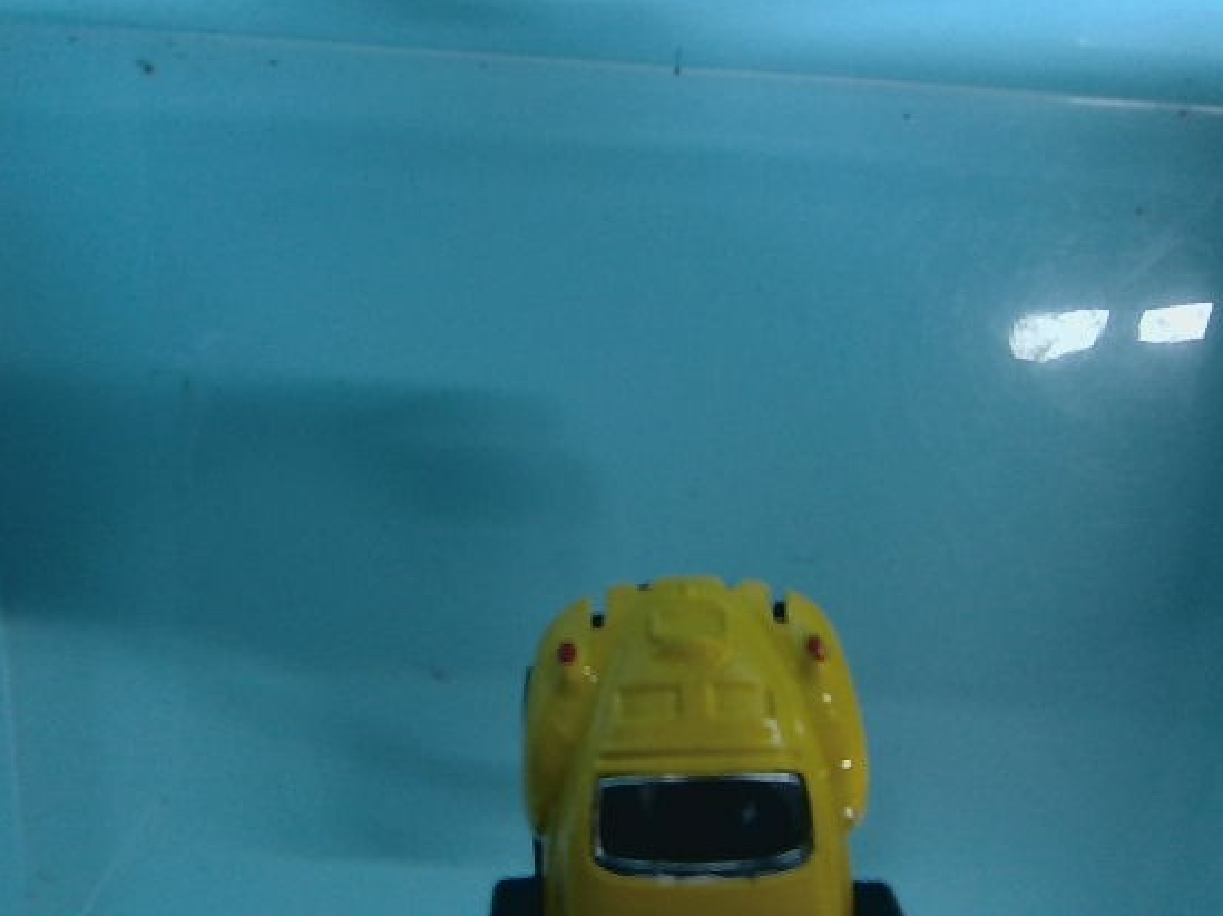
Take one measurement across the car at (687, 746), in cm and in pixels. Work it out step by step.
Actual size ≈ 4.3 cm
Edges: (524, 746), (863, 746)
Size in the image = 863 − 524 = 339 px
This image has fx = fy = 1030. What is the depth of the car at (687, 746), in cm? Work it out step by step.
Depth = focal length × actual size / size in the image = 1030 × 4.3 / 339 = 13.1 cm
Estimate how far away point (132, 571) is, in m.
0.215
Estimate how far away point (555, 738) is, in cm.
13.0
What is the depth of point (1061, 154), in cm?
19.8
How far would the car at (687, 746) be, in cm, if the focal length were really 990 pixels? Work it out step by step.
Depth = focal length × actual size / size in the image = 990 × 4.3 / 339 = 12.6 cm
